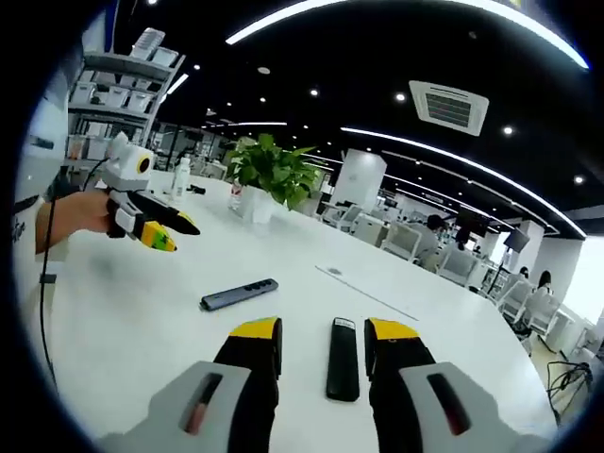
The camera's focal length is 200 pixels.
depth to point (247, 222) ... 0.710 metres
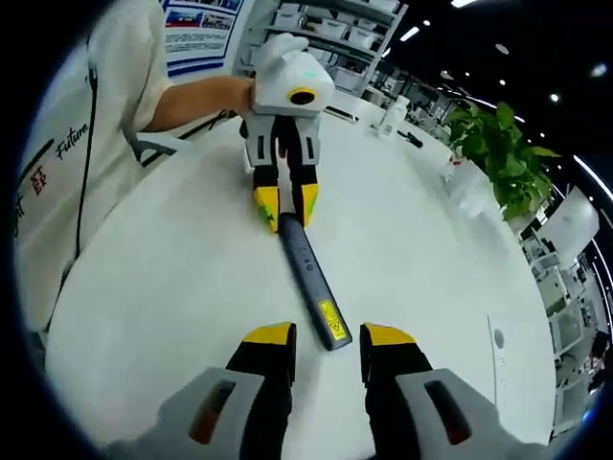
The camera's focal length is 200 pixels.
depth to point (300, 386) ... 0.122 metres
